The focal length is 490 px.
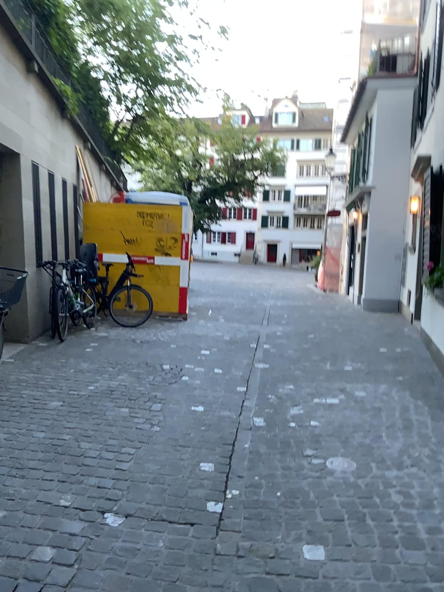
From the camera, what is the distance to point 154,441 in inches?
128

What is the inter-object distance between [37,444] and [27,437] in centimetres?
14

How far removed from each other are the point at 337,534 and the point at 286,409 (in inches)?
68.5

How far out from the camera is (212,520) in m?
2.38

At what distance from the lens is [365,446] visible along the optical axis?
3.21 metres

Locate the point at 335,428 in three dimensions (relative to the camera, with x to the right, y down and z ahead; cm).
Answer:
(82, 100, 355)

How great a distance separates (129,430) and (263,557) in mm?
1562

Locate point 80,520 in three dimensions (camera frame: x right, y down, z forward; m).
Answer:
(-0.65, 1.08, 2.30)

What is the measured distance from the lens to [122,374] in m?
4.85

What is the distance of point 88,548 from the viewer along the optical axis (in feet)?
6.88

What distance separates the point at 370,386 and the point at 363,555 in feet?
8.28

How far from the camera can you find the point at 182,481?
108 inches

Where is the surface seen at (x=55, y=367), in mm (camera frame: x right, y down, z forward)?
(-1654, 781, 4918)

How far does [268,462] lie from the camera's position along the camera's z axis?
9.91 ft

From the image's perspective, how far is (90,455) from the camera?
2980 mm

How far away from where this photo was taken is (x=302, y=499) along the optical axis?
2574 mm
